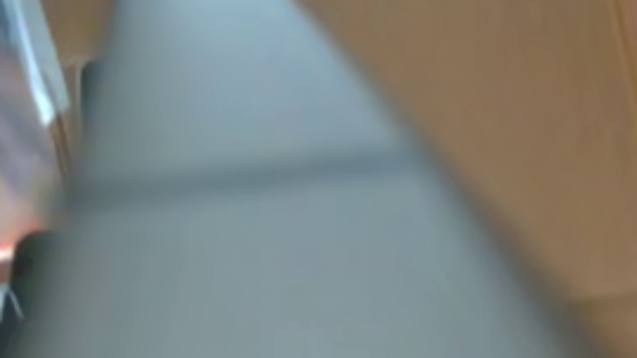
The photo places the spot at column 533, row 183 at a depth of 78.0 cm.
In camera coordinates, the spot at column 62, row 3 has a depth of 82.0 cm.
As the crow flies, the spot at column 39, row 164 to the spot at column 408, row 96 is 41.0 cm.
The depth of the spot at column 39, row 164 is 83.8 cm.
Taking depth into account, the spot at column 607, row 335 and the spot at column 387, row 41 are 36.5 cm apart.
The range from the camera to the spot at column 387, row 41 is 78.8 cm.
